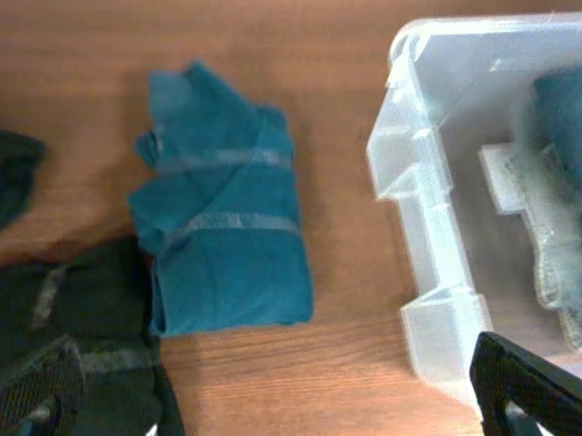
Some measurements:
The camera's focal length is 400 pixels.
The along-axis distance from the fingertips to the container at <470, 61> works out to 269 millimetres.
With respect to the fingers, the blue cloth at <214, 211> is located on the left.
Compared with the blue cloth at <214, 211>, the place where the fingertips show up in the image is lower.
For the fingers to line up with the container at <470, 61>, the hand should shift 151 millimetres to the right.
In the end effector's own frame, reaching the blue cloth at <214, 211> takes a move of 50 millimetres to the left, 59 millimetres down and 202 millimetres forward.
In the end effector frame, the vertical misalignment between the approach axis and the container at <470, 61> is 42 millimetres up.
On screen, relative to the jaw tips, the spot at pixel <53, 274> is higher.
